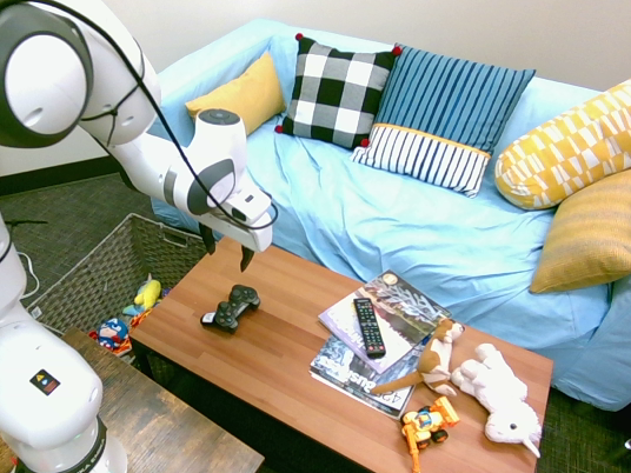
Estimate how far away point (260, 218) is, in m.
0.885
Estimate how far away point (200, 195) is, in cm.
74.9
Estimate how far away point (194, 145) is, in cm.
76.1
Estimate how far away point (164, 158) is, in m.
0.765
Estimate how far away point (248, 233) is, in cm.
90.8
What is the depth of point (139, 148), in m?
0.761
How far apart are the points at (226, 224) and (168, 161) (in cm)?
20.8
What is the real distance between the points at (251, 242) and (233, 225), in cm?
4.8
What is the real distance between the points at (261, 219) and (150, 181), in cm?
21.9
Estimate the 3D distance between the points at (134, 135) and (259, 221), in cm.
35.4
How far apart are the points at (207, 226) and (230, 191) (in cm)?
20.4
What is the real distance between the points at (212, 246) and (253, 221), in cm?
19.9
